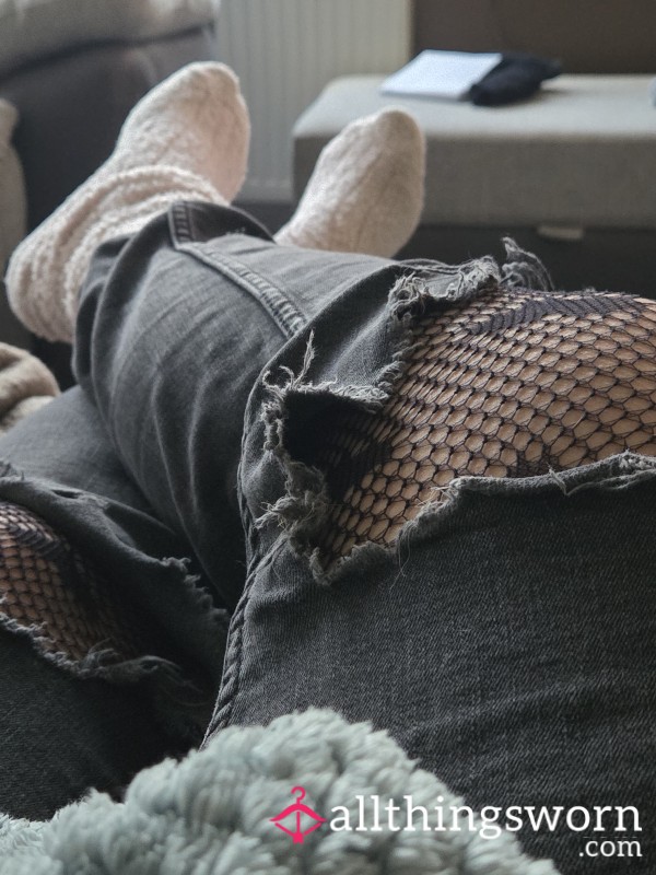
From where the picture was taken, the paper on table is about 1.789 m away.
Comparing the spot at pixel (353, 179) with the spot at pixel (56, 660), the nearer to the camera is the spot at pixel (56, 660).
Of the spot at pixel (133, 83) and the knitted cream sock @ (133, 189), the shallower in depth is the knitted cream sock @ (133, 189).
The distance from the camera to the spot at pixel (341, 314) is 0.641 m.
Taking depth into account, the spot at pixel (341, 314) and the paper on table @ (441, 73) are 1.225 m apart.
